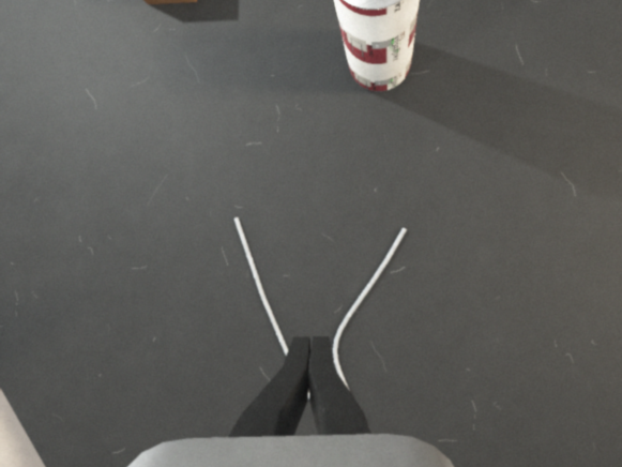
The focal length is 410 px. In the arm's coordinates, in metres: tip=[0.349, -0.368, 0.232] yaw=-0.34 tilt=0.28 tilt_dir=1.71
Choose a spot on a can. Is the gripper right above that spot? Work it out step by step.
Can: at (378, 29)
Going straight down, the gripper lands at: (351, 295)
Offset right in the picture ≈ 0.029 m
Offset up in the picture ≈ 0.175 m
Picture right, in the arm's axes = (cos(yaw), sin(yaw)) = (cos(-0.34), sin(-0.34)) = (0.943, -0.333)
Picture up, in the arm's axes = (-sin(yaw), cos(yaw)) = (0.333, 0.943)
Move = offset right × picture right + offset up × picture up = 0.029 × (0.943, -0.333) + 0.175 × (0.333, 0.943) = (0.086, 0.155) m
Target = tip + move = (0.349, -0.368) + (0.086, 0.155) = (0.435, -0.213) m
Distance to move = √(0.086² + 0.155²) = 0.177 m
Lined up (within 0.02 m)? 0.177 ≥ 0.02, so no
